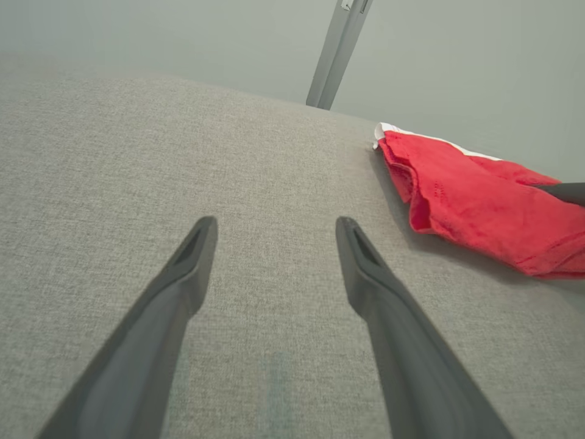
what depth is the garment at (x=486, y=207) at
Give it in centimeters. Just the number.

23.8

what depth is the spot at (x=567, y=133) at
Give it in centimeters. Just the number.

84.6

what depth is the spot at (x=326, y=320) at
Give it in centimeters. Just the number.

17.6

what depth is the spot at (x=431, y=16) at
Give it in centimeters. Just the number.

62.1

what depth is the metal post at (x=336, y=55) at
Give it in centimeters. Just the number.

65.6

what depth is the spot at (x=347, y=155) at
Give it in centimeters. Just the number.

31.6

